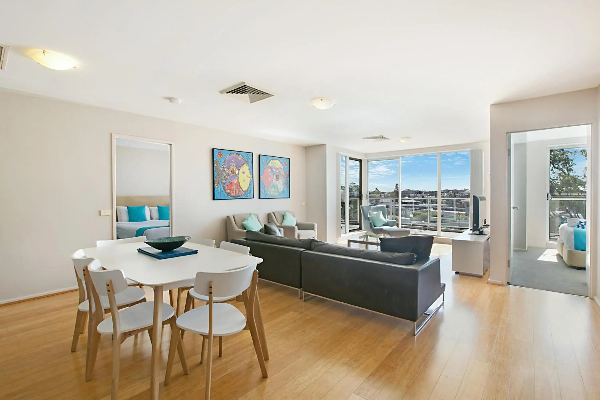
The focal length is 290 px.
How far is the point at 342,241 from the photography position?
25.3 ft

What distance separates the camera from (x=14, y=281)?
352 centimetres

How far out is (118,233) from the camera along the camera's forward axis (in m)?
4.45

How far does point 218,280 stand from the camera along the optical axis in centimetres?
177

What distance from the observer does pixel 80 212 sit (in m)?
3.97

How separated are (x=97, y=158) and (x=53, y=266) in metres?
1.52

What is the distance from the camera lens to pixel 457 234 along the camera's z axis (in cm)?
750

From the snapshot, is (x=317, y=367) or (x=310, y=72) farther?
(x=310, y=72)

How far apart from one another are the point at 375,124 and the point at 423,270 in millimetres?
3178

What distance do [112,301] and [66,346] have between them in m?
1.26

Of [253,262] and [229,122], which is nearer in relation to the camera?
[253,262]

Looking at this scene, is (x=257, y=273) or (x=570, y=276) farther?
(x=570, y=276)

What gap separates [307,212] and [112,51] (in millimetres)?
5684

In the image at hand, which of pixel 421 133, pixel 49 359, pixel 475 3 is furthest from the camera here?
pixel 421 133

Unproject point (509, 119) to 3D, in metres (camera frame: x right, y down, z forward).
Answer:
(2.87, -1.10, 4.00)

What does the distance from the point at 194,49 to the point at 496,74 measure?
302 cm

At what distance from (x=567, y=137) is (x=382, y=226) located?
4.06 metres

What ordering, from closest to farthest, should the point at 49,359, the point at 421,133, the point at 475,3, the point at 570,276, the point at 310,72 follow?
the point at 475,3, the point at 49,359, the point at 310,72, the point at 570,276, the point at 421,133

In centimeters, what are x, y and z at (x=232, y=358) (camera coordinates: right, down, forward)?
(-53, 125, 229)

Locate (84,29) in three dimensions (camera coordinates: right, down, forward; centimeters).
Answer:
(-162, -129, 220)

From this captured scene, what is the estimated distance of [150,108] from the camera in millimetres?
4250

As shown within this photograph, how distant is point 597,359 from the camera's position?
224 centimetres

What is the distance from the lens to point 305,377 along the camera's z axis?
2053 mm
